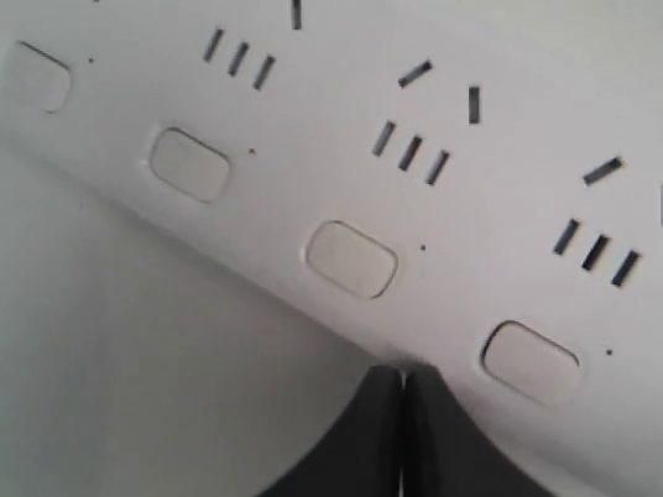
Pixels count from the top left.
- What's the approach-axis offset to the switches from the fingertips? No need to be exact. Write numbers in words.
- two centimetres
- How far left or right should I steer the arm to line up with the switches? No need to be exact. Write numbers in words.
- left one centimetre
